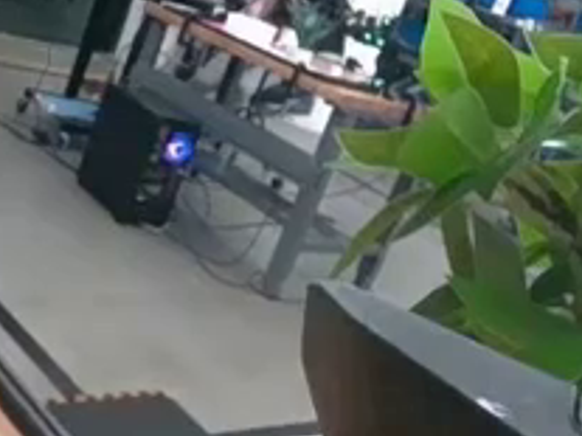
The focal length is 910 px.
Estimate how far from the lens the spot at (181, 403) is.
around 272.2 cm

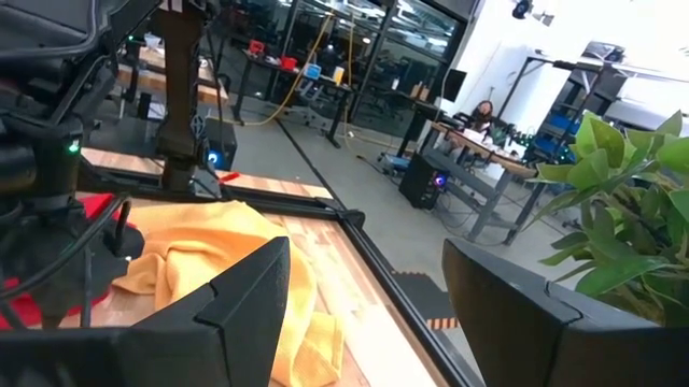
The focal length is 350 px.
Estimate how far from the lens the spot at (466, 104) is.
around 515.4 cm

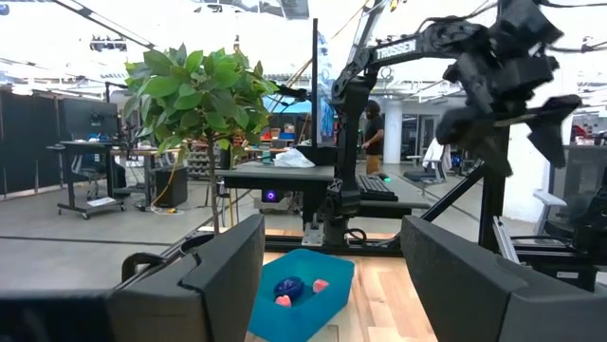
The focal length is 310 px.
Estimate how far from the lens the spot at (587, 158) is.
around 223.1 cm

